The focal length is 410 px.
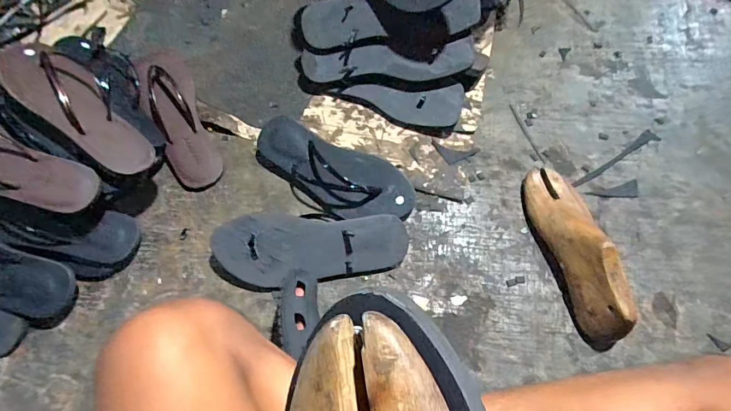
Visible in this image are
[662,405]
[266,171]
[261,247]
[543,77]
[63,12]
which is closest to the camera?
[662,405]

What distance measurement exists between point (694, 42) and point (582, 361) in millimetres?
604

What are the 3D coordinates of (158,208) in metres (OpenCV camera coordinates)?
(-0.316, 0.005, 0.620)

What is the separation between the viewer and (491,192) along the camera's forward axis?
61.2 centimetres

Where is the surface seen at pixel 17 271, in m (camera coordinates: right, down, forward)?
(-0.471, 0.089, 0.550)

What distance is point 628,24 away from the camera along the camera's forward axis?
74.1 cm

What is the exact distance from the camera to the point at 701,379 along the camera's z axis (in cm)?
33.6

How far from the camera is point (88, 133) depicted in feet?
1.738

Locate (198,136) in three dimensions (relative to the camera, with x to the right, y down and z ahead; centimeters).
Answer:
(-26.7, -10.9, 64.8)

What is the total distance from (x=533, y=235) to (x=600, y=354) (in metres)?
0.170

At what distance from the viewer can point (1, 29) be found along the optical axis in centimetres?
77.4

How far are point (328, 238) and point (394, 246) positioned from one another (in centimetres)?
9.1

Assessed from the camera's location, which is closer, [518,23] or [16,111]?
[16,111]

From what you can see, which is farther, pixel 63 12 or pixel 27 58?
pixel 63 12

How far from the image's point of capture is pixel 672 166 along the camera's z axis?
61.8 centimetres

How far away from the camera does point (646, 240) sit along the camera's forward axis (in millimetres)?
575

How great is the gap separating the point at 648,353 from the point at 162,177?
0.725 metres

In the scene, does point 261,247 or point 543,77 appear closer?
point 261,247

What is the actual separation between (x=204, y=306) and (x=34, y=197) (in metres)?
0.359

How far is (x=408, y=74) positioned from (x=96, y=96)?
44.9 centimetres

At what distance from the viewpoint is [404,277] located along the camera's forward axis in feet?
1.846

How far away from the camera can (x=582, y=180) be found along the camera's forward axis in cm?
61.9

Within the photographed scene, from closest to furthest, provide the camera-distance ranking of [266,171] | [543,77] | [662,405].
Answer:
[662,405]
[266,171]
[543,77]
